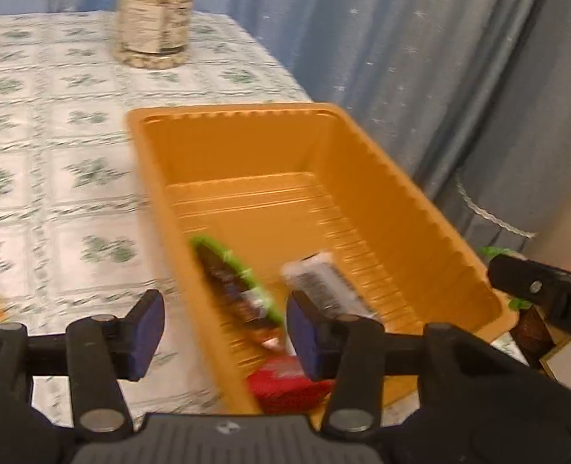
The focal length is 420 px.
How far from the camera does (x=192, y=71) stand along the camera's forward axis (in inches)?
20.41

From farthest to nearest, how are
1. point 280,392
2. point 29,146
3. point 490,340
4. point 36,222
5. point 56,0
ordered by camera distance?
point 56,0
point 29,146
point 36,222
point 490,340
point 280,392

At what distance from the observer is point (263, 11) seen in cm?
85.4

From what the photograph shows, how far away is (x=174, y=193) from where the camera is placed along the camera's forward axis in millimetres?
355

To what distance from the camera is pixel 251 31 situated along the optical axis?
0.88 m

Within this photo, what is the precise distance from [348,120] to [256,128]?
93 millimetres

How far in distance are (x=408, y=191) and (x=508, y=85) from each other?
1.02m

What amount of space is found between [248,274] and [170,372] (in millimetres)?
80

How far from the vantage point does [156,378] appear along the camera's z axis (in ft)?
0.79

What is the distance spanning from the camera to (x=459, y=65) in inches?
44.16

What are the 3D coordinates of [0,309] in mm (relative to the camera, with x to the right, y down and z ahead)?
(-177, 53, 222)

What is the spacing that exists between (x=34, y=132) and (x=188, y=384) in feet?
0.94

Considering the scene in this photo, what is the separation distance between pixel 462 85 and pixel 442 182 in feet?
1.14

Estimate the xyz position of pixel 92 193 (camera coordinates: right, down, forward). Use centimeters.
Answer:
(-15.9, -3.1, 32.6)

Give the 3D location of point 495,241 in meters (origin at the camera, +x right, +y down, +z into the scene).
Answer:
(0.704, 0.045, 1.296)

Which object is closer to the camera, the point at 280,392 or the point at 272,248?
the point at 280,392

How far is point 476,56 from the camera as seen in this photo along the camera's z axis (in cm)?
113.1

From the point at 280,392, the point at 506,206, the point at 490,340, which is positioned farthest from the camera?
the point at 506,206

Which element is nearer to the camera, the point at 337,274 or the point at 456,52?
the point at 337,274

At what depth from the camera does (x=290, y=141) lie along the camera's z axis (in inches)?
15.76

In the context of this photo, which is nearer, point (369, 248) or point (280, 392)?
point (280, 392)

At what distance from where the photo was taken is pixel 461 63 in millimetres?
1117

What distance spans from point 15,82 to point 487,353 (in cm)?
52.0
